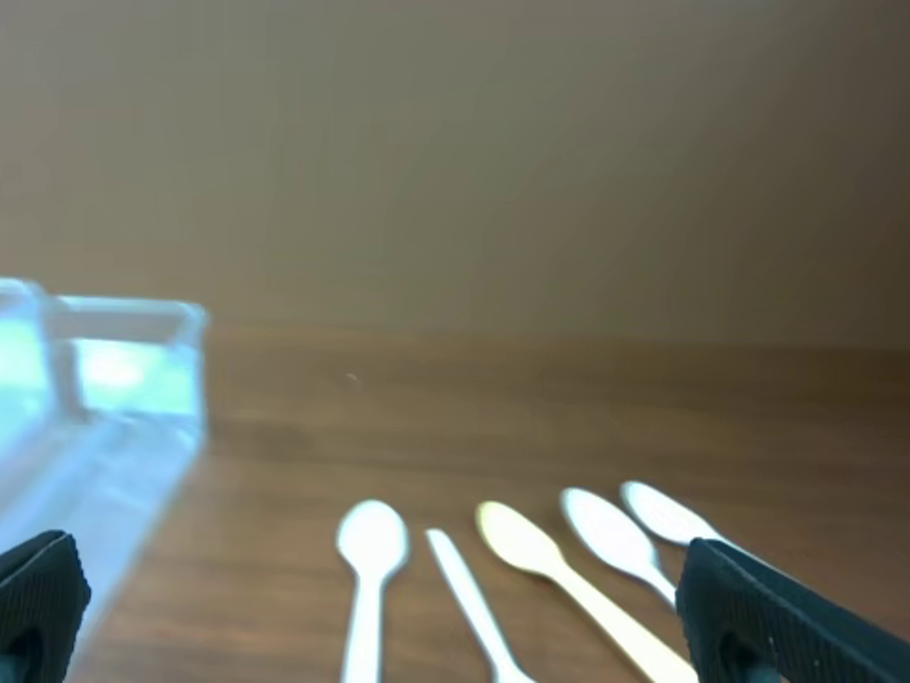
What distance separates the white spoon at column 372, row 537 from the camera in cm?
37
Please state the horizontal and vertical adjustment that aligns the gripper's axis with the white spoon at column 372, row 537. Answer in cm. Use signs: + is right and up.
-1, -19
